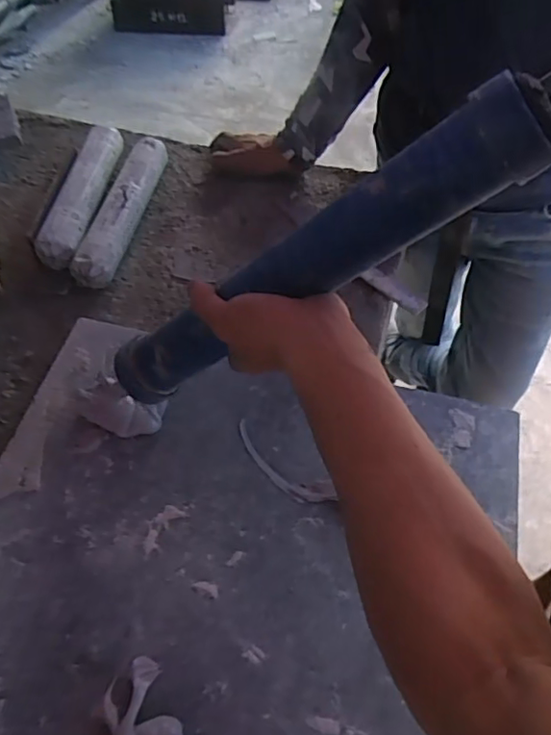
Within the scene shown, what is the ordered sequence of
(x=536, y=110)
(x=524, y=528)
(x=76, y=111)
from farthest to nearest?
(x=76, y=111), (x=524, y=528), (x=536, y=110)

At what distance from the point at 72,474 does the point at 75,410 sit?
0.221ft

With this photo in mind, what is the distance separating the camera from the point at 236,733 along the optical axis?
43.2 cm

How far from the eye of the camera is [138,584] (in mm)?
491

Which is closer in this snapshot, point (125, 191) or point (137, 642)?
point (137, 642)

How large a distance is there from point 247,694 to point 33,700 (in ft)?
0.55

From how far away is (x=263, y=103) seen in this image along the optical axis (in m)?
2.27

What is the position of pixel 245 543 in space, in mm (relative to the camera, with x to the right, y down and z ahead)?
(-27, 158, 512)

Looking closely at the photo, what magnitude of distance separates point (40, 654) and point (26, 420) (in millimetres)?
216

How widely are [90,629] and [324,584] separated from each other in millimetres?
199

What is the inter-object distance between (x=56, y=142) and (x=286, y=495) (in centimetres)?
65.4

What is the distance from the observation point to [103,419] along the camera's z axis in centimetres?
57.3

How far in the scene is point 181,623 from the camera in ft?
1.55

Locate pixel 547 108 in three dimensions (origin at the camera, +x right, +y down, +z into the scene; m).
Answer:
(0.147, -0.140, 0.306)

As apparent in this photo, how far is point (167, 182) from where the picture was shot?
81.8 centimetres

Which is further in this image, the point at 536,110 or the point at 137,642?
the point at 137,642

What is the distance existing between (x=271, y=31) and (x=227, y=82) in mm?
456

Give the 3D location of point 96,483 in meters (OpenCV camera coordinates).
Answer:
(-0.171, 0.110, 0.540)

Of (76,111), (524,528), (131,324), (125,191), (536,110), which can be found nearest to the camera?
(536,110)

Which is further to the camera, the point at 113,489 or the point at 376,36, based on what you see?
the point at 376,36

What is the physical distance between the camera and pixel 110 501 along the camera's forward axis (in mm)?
532

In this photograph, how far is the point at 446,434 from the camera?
0.57 metres

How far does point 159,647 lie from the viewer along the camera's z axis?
1.516 ft
